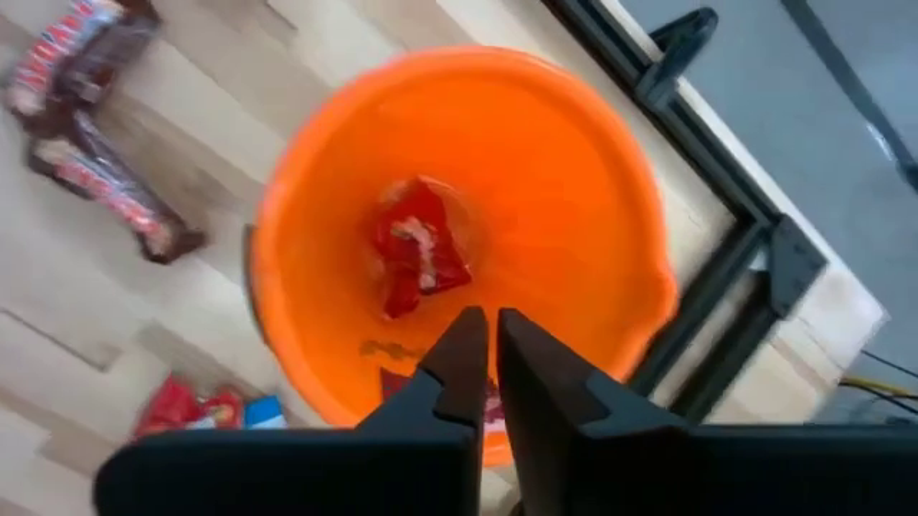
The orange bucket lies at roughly 28.4 cm from the camera.
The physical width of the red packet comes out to 4.8 cm.
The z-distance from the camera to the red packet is 28.8 cm.
